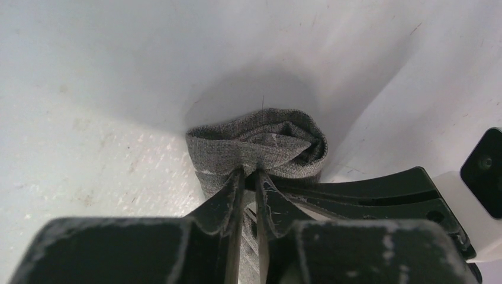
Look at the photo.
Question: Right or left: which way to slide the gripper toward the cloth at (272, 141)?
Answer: right

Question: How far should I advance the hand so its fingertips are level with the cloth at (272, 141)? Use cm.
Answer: 1.7

